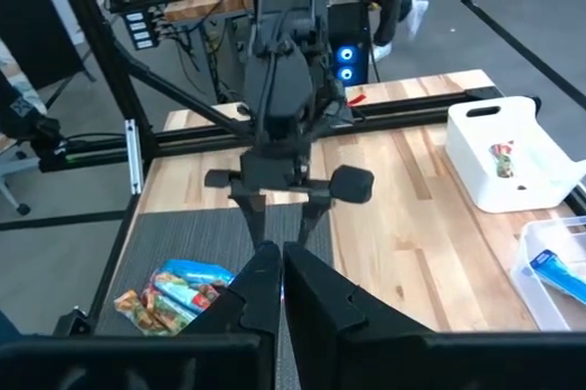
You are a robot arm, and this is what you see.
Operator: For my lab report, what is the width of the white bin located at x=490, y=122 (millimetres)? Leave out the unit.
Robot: 222
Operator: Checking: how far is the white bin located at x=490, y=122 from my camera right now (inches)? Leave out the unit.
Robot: 25.3
